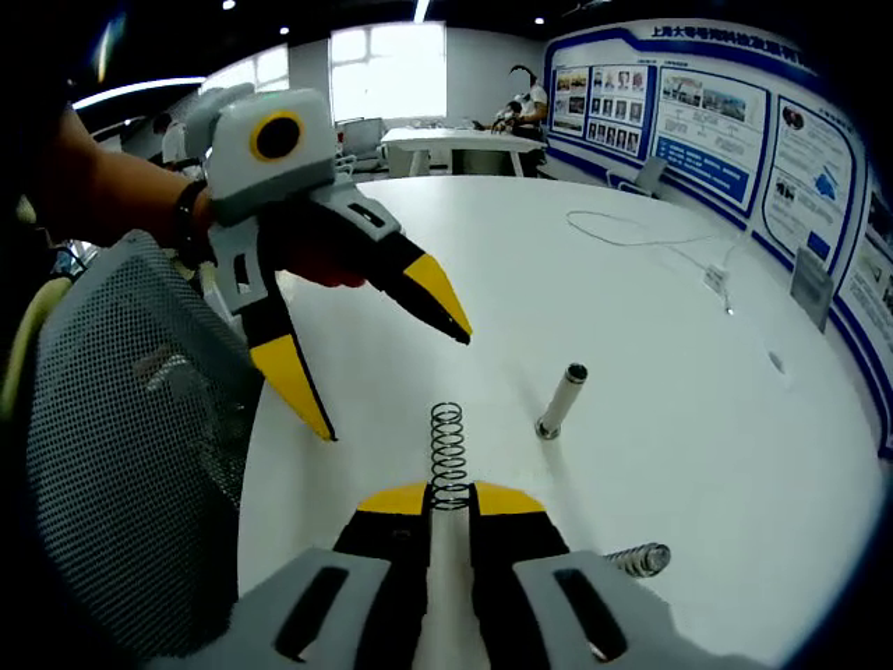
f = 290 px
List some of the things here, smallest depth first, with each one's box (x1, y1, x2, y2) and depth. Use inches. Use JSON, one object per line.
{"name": "metal pin", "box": [536, 363, 587, 440], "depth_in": 6.6}
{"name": "white table", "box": [381, 128, 546, 176], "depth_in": 64.4}
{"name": "gray mesh chair", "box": [606, 156, 667, 197], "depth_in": 71.4}
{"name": "gray mesh chair", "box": [338, 117, 385, 172], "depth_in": 99.3}

